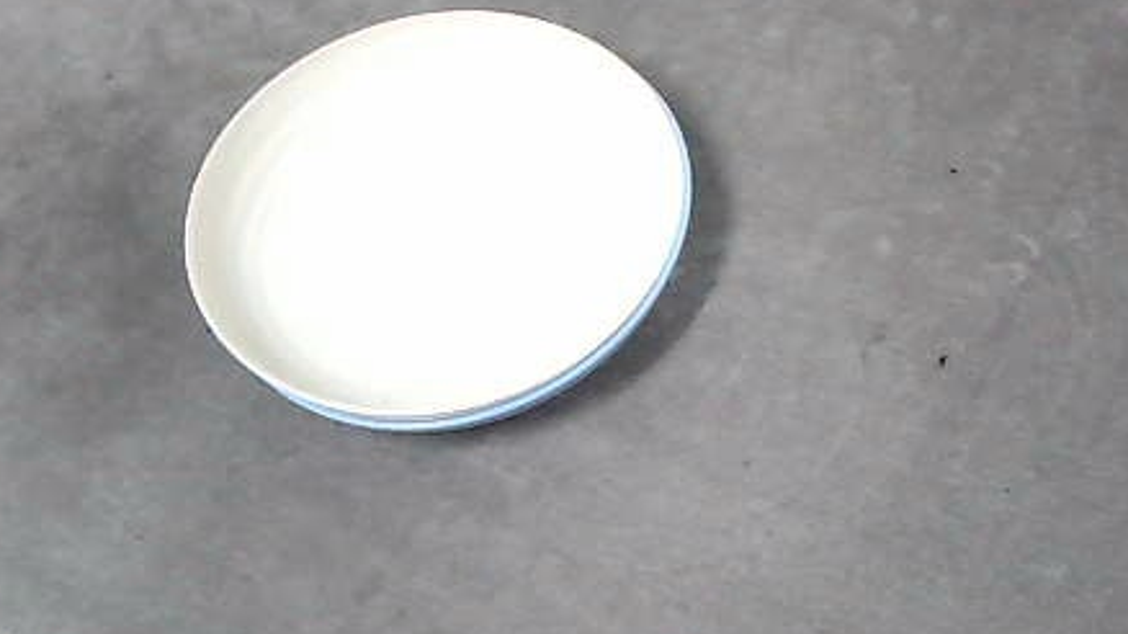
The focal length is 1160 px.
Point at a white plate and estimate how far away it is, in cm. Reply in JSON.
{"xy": [439, 217], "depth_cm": 49.1}
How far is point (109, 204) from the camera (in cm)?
54.9
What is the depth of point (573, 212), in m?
0.475
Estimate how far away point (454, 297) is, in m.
0.469
